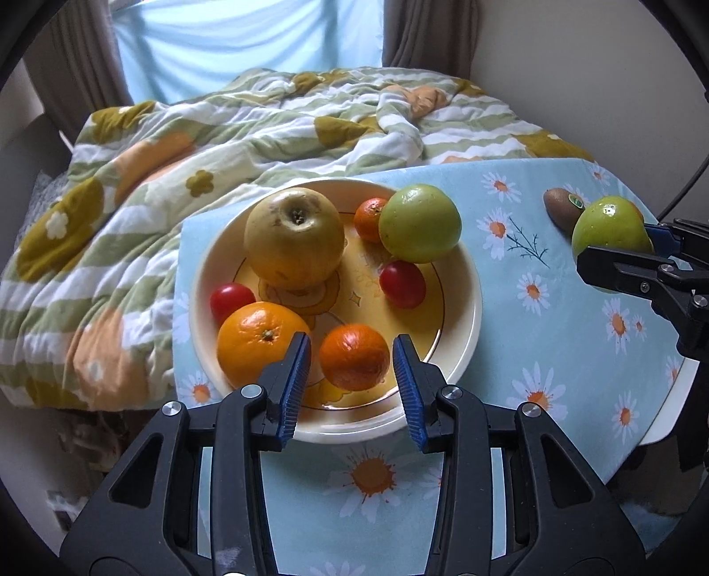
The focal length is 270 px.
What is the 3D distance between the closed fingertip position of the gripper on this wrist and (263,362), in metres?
0.046

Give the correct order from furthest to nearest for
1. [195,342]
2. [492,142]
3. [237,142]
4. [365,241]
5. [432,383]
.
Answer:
[492,142] → [237,142] → [365,241] → [195,342] → [432,383]

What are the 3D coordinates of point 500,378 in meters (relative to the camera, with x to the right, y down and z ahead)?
(0.109, 0.080, 0.171)

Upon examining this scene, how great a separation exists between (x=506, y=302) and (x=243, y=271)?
22.0 centimetres

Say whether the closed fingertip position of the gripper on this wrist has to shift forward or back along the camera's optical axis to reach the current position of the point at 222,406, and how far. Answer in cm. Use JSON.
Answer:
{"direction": "back", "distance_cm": 6.2}

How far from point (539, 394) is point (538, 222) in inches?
7.46

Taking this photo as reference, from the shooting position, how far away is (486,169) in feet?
0.986

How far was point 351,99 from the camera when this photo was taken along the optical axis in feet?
2.526

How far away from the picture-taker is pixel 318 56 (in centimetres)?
106.4

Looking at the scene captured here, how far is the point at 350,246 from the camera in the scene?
0.736 feet

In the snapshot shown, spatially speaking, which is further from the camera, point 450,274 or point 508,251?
point 508,251

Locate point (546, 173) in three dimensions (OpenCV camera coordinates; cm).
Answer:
(28.6, -14.5, 31.1)

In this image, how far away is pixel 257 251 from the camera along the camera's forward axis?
166 millimetres

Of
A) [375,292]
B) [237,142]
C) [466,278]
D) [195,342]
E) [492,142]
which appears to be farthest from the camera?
[492,142]

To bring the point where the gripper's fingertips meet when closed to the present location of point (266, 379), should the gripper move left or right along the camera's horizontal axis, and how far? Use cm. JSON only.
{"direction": "left", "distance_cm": 3.0}

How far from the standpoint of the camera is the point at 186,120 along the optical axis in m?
0.551

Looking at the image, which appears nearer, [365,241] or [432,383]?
[432,383]

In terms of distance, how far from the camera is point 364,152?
1.665 feet

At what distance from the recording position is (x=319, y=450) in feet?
0.485

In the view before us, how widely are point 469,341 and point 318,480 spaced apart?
5.17 inches

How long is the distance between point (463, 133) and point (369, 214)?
2.223 ft

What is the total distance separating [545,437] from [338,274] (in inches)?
6.96

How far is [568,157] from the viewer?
49.0 centimetres

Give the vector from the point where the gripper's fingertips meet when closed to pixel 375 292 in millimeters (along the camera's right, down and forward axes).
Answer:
(17, -19, 72)

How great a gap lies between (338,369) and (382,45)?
1.526 m

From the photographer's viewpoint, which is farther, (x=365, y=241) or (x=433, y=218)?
(x=365, y=241)

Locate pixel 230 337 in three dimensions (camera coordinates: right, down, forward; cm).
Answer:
(-6.4, 3.5, 13.1)
